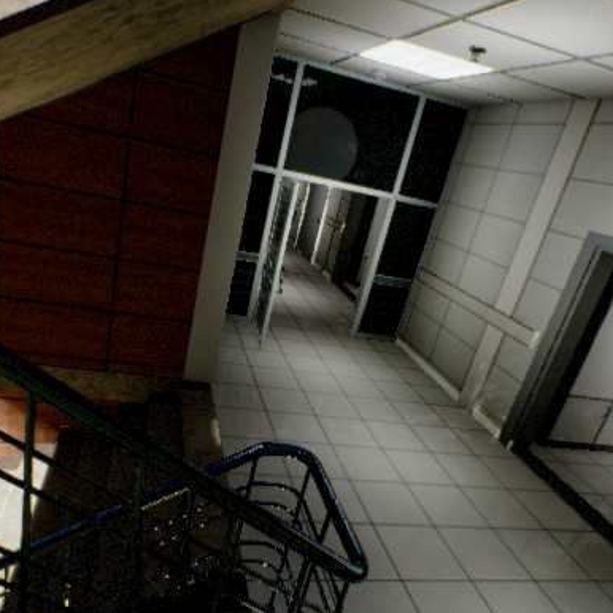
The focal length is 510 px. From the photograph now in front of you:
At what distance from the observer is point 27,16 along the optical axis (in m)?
1.62

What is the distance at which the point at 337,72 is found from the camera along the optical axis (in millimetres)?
6329

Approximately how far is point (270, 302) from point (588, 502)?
374 centimetres

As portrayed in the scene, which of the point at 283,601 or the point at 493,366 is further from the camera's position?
the point at 493,366

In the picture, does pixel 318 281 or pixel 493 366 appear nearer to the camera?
pixel 493 366

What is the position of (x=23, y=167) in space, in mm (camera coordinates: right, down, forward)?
(-2274, -1096, 4027)

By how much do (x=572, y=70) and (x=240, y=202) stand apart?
9.08 ft

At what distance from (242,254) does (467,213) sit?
9.45ft

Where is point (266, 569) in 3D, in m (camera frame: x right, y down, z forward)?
(-0.24, 1.56, 2.87)

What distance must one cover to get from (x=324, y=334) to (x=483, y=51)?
4087 mm

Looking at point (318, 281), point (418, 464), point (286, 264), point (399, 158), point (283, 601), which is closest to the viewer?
point (283, 601)

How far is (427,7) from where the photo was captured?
3477mm

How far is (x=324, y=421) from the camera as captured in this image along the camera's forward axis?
481 cm

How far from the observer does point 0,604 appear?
10.1 ft

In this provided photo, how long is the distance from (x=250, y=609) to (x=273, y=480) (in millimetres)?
1189

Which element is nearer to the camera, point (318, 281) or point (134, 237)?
point (134, 237)

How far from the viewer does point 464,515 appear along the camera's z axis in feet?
12.8

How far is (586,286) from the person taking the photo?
474cm

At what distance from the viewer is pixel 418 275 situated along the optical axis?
738 cm

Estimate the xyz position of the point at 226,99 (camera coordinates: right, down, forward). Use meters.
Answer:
(-0.67, -1.67, 4.28)

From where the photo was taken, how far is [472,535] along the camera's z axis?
3.68 m

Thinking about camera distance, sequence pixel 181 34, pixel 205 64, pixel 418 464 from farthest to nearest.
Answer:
1. pixel 418 464
2. pixel 205 64
3. pixel 181 34

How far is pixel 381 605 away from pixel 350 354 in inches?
161
